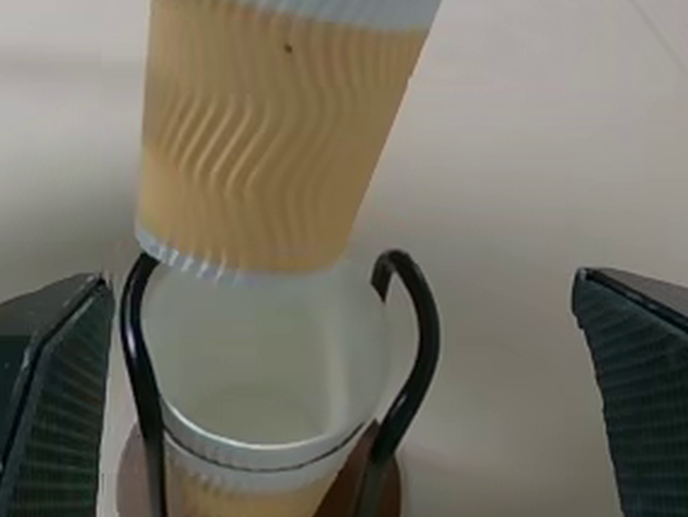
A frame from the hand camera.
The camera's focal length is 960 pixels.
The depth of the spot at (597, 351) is 107 millimeters.
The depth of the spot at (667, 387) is 88 millimeters.
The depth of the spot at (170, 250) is 237 millimeters.
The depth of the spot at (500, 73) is 519 millimeters.
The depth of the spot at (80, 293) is 91 millimeters.
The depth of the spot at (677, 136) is 511 millimeters.
